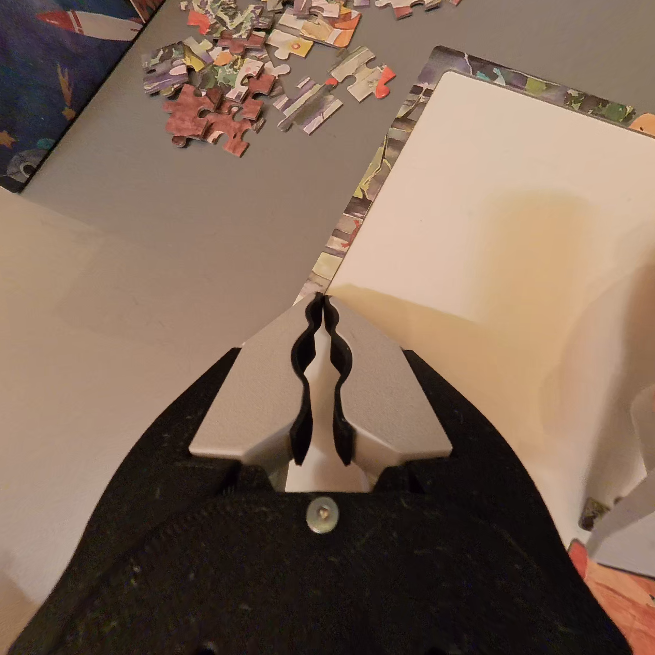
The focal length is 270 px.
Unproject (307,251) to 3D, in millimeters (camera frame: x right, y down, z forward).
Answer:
(-11, -44, 161)

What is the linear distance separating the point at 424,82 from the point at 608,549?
25.7cm

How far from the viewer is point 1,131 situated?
160 millimetres

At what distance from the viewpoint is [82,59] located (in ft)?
0.58

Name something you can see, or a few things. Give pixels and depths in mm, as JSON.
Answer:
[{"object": "grey table", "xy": [177, 219], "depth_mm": 169}, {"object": "puzzle tray", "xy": [496, 212], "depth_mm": 159}, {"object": "dark blue picture board", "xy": [42, 88], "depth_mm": 167}]

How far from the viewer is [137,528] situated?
5.2 cm

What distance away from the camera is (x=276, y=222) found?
0.542 feet

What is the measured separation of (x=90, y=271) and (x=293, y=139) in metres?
0.15

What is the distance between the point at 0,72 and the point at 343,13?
208 millimetres

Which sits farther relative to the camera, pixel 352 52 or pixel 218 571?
pixel 352 52

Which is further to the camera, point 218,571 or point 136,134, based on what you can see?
point 136,134

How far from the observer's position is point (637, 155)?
6.31 inches

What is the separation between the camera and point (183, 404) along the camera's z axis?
76mm

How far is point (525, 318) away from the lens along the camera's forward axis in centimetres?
14.7

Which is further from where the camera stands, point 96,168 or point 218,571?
point 96,168

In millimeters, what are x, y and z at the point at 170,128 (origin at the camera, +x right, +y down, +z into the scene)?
(-101, -129, 177)

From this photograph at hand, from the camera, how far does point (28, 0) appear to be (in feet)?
0.49

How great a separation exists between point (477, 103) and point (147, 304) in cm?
23.6
